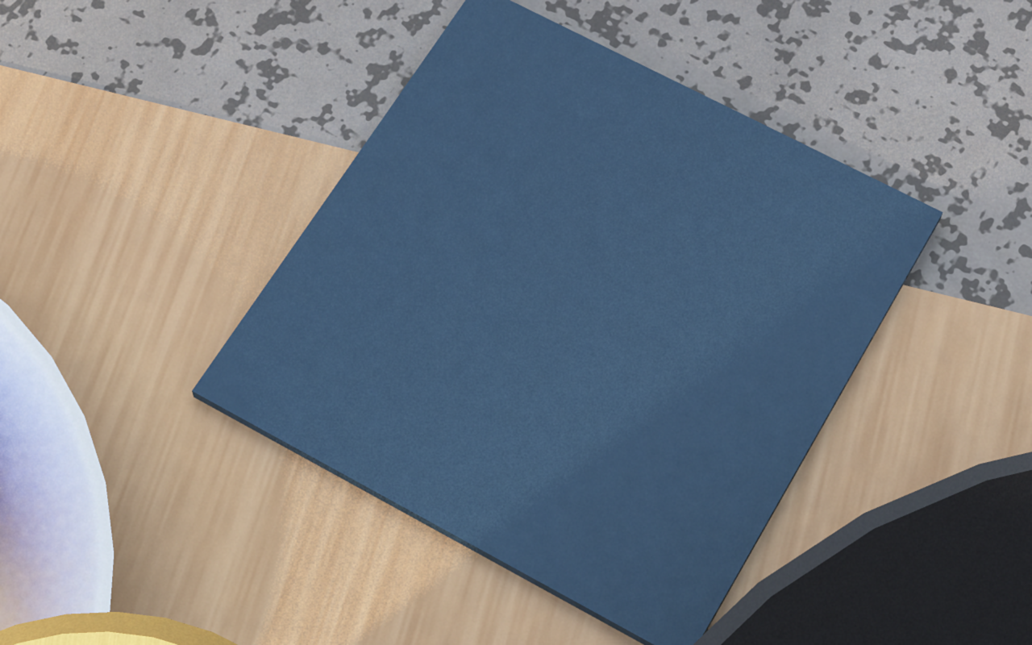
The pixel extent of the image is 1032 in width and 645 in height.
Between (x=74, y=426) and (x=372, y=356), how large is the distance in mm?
58

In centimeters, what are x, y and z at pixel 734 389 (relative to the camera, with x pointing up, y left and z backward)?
(-1.2, -4.0, -43.0)

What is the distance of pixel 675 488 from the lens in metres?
0.422

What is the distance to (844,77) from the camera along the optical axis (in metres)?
0.464

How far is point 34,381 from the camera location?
0.411 m

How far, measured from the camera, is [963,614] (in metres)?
0.391

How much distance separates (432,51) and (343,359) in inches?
2.69

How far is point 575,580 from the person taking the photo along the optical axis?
414 millimetres

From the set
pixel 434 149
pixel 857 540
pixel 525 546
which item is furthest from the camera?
pixel 434 149

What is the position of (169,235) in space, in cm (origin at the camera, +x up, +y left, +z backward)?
(1.6, 6.6, -44.7)

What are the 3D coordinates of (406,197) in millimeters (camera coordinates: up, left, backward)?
(24, 21, -447)

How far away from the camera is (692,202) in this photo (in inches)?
17.61

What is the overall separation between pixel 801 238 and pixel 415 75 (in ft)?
0.268

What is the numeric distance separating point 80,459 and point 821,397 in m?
0.134

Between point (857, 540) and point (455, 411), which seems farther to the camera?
point (455, 411)

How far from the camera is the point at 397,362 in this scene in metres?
0.432

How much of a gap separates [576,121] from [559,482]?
0.247ft

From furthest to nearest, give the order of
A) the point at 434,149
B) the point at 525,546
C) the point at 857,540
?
the point at 434,149 → the point at 525,546 → the point at 857,540

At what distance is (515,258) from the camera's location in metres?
0.442

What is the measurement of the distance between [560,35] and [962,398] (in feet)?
0.348

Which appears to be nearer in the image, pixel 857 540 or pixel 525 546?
pixel 857 540

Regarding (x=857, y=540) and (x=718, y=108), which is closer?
(x=857, y=540)

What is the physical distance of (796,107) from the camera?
46.1 cm
